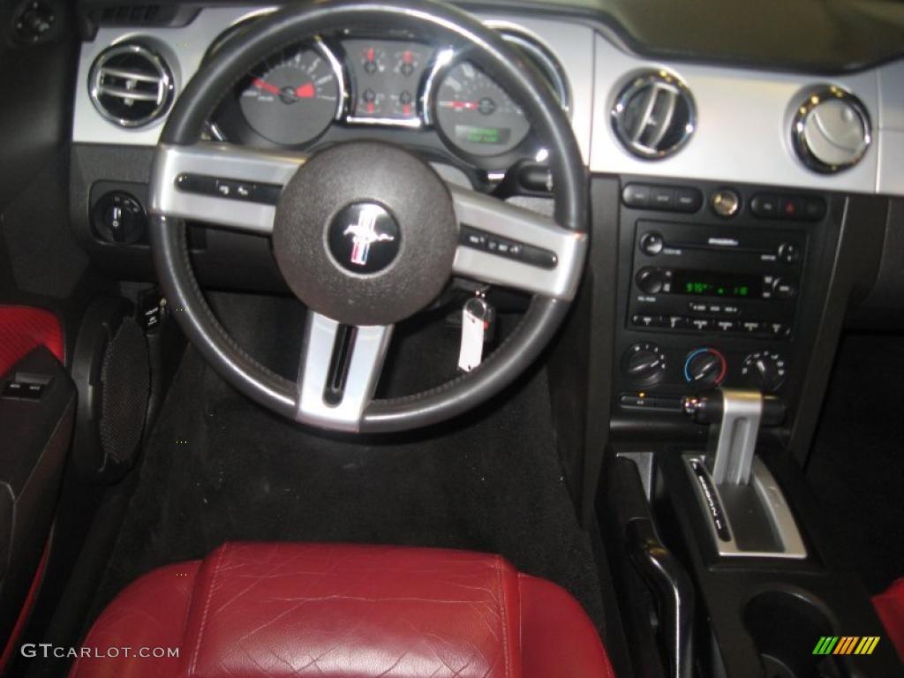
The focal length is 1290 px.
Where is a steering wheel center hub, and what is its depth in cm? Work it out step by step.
Pixel: (365, 233)
Edges: (290, 181), (441, 288)
Size in pixels = sqrt((441 - 290)^2 + (288 - 181)^2) = 185 px
Real size ≈ 16.6 cm
Distance from the camera = focal length * real size / size in pixels = 1290 * 16.6 / 185 = 115.8 cm
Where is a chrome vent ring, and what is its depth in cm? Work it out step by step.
Pixel: (653, 115)
Edges: (640, 156), (668, 73)
Size in pixels = sqrt((668 - 640)^2 + (156 - 73)^2) = 88 px
Real size ≈ 9.1 cm
Distance from the camera = focal length * real size / size in pixels = 1290 * 9.1 / 88 = 133.4 cm
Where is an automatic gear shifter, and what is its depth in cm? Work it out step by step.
Pixel: (741, 476)
Edges: (719, 388), (760, 555)
Size in pixels = sqrt((760 - 719)^2 + (555 - 388)^2) = 172 px
Real size ≈ 17.9 cm
Distance from the camera = focal length * real size / size in pixels = 1290 * 17.9 / 172 = 134.2 cm
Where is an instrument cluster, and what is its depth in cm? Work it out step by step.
Pixel: (386, 100)
Edges: (229, 97), (568, 102)
Size in pixels = sqrt((568 - 229)^2 + (102 - 97)^2) = 339 px
Real size ≈ 36.2 cm
Distance from the camera = focal length * real size / size in pixels = 1290 * 36.2 / 339 = 137.8 cm
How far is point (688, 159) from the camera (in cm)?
136.5
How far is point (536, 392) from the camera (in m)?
1.833
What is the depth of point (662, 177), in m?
1.373
